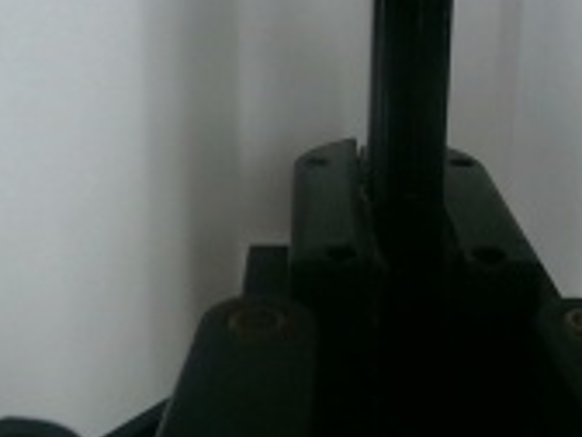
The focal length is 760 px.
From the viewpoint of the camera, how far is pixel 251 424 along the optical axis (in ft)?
0.203

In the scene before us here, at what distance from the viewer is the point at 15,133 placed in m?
0.174

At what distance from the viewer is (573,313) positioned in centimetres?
7.6

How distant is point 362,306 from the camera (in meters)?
0.079

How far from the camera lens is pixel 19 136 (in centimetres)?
17.4

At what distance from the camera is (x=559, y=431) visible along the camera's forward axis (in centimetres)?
6.8

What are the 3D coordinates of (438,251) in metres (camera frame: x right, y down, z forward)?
(0.017, 0.004, 0.085)

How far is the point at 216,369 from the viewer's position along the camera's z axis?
68mm

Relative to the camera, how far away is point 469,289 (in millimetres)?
78

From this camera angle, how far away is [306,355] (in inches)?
2.76

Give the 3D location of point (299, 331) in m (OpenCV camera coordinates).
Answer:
(0.001, 0.011, 0.073)
